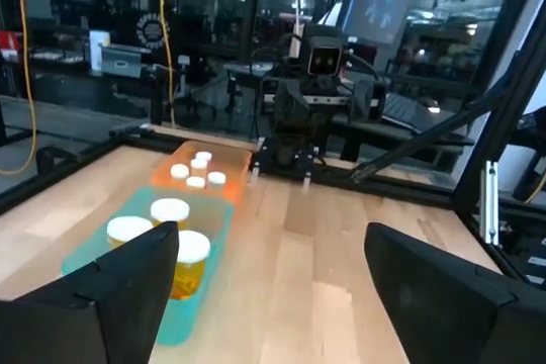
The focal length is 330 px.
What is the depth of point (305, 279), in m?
0.41
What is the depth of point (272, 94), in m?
0.49
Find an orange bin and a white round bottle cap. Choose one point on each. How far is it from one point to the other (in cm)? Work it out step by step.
Orange bin: pixel (231, 158), depth ≈ 60.6 cm
White round bottle cap: pixel (194, 248), depth ≈ 33.2 cm
Difference in the image plane ≈ 11.7 cm
Depth difference = 60.6 − 33.2 = 27.4 cm
Straight-line distance = √(difference in the image plane² + depth difference²) = √(11.7² + 27.4²) = 29.8 cm
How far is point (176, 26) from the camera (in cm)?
292.9
